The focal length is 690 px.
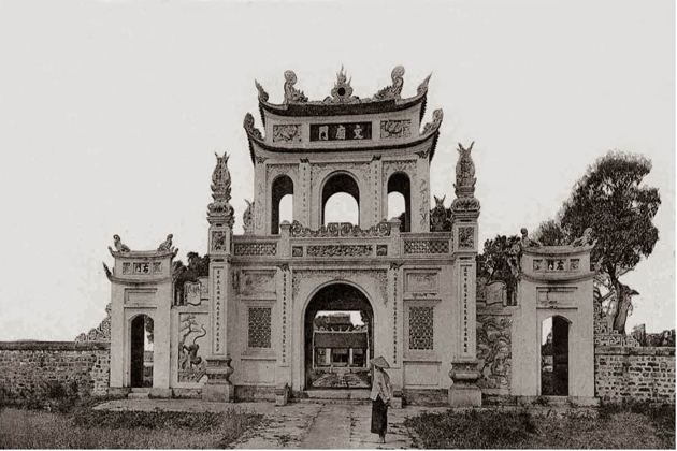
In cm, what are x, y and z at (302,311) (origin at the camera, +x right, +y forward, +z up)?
(-94, 1808, -227)

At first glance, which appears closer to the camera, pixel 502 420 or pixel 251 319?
pixel 502 420

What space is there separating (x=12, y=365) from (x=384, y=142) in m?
11.9

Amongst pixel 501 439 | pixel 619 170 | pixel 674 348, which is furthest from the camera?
pixel 619 170

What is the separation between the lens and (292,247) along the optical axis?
1822cm

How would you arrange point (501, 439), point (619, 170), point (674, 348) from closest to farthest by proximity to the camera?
1. point (501, 439)
2. point (674, 348)
3. point (619, 170)

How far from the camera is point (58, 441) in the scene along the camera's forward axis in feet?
35.1

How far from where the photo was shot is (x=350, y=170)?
19.2 meters

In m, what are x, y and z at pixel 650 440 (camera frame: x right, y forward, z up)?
(5.36, 11.84, -3.70)

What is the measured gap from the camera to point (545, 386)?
79.9 ft

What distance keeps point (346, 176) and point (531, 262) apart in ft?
18.7

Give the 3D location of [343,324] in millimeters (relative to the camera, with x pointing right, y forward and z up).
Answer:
(308, 43906, -6333)

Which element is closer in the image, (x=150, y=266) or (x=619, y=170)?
(x=150, y=266)

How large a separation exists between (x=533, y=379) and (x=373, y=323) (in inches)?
168

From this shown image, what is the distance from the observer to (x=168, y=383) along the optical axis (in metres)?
18.2

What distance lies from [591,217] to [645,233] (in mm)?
2057

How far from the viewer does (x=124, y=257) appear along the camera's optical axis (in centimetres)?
1869

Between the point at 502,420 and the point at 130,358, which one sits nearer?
the point at 502,420

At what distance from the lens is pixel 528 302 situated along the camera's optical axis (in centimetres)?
1753

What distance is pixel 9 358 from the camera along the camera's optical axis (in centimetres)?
1888

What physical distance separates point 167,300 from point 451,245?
7.69 meters

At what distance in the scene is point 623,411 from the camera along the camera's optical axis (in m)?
15.9

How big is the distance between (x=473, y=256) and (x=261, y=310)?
5.72 metres
